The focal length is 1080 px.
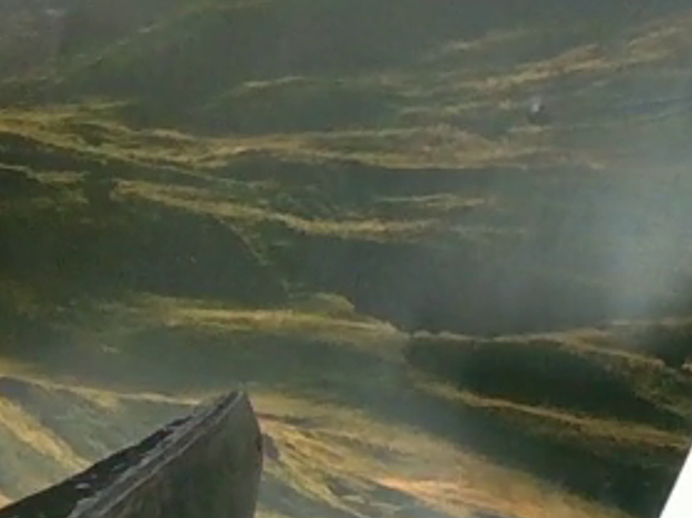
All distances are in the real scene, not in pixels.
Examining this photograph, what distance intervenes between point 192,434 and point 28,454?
0.386 ft

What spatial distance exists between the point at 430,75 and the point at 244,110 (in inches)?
1.52

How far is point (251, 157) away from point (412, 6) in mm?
41

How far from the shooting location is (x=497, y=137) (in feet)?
0.56

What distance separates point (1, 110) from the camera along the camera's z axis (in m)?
0.23

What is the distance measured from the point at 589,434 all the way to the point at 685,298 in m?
0.03

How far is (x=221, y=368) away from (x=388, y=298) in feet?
0.13

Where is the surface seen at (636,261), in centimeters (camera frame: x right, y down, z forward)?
(4.4, 0.0, 15.8)

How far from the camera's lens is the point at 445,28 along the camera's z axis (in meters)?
0.17

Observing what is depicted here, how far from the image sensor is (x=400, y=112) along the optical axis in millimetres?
181

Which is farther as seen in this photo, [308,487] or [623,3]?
[308,487]

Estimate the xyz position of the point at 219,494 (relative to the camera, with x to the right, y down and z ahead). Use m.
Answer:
(-0.015, 0.029, 0.135)

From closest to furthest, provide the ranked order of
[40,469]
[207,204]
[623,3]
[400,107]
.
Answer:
[623,3] < [400,107] < [207,204] < [40,469]

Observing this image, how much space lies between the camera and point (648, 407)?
0.16 m

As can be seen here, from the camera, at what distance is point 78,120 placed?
0.22 m

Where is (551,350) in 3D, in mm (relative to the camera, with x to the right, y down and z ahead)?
(33, 14, 166)

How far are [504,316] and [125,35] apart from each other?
0.09 meters

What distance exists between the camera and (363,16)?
184 millimetres

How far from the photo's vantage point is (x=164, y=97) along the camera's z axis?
0.21 m

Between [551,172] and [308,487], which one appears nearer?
[551,172]

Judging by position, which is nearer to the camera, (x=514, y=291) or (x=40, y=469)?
(x=514, y=291)

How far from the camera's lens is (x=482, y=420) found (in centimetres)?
17.4

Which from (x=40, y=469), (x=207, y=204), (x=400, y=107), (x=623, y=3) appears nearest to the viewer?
(x=623, y=3)
